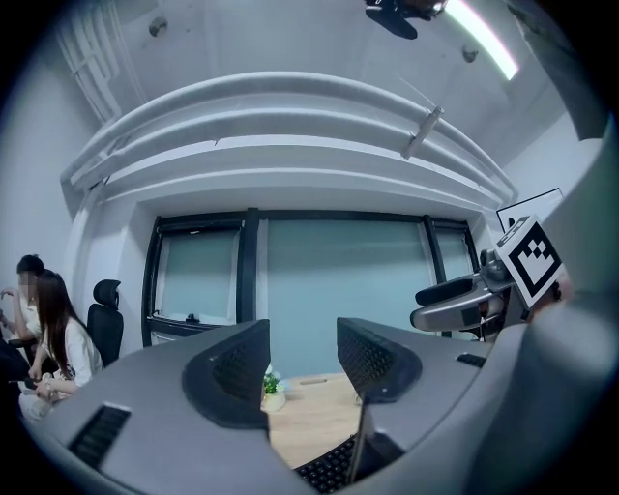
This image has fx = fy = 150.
- What depth would a depth sensor at the camera report for the point at 373,193 in m?
- I'd estimate 0.923 metres.
- does the camera sit more than 2 metres from the point at 344,275
Answer yes or no.
- no
- please estimate depth for the point at 443,242
Report lengths in m.
- It's about 1.220 metres away.
- How much distance separates the camera from the point at 413,251 in m?
- About 1.173 metres.
